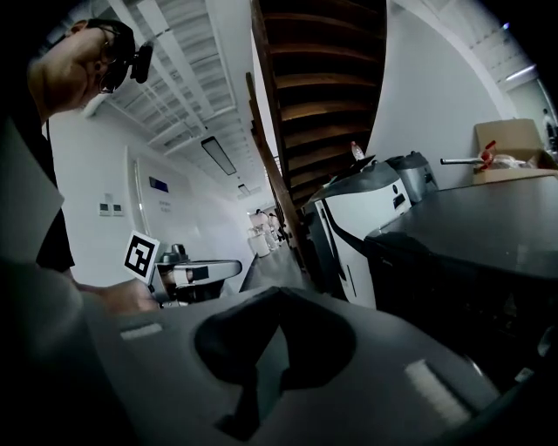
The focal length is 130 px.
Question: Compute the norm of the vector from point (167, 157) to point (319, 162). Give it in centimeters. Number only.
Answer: 204.1

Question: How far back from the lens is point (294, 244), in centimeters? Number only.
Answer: 197.9

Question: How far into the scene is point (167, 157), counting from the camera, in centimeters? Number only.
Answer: 135.0

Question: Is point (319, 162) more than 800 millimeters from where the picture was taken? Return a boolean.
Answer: true

